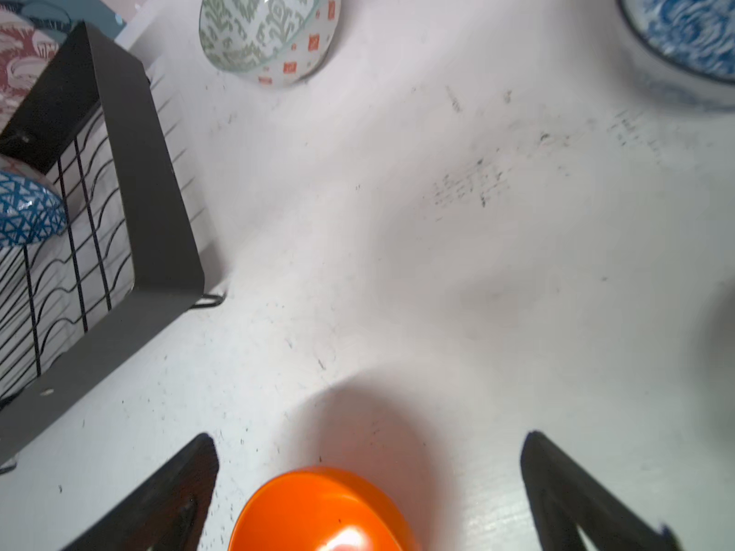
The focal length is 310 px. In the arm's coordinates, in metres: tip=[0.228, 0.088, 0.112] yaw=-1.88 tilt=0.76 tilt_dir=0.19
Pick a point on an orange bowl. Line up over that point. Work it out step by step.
Orange bowl: pixel (321, 510)
Spot straight below the gripper: (437, 391)
Offset right in the picture ~ -0.069 m
Offset up in the picture ~ -0.065 m
Picture right, in the arm's axes = (cos(yaw), sin(yaw)) = (cos(-1.88), sin(-1.88)) = (-0.304, -0.953)
Picture up, in the arm's axes = (-sin(yaw), cos(yaw)) = (0.953, -0.304)
Move = offset right * picture right + offset up * picture up = -0.069 * (-0.304, -0.953) + (-0.065) * (0.953, -0.304) = (-0.041, 0.086) m
Goal = tip + move = (0.228, 0.088) + (-0.041, 0.086) = (0.187, 0.174) m
Length of the move = sqrt((-0.041)**2 + 0.086**2) = 0.095 m
Lined up to begin with (within 0.02 m)? 0.095 >= 0.02, so no
